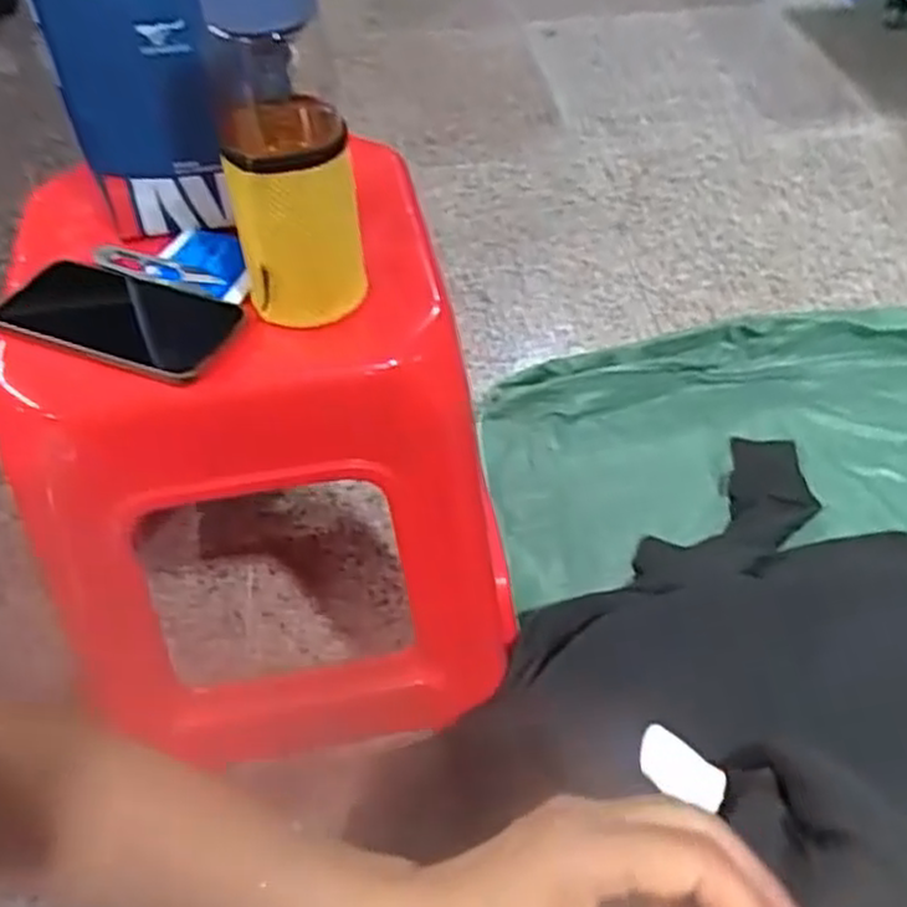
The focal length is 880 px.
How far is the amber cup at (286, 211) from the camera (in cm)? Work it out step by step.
Endpoints: (278, 101), (311, 328)
Actual size ~ 14.6 cm
Size in the image = sqrt((311 - 278)**2 + (328 - 101)**2) = 229 px
Depth = focal length * actual size / size in the image = 880 * 14.6 / 229 = 56.1 cm
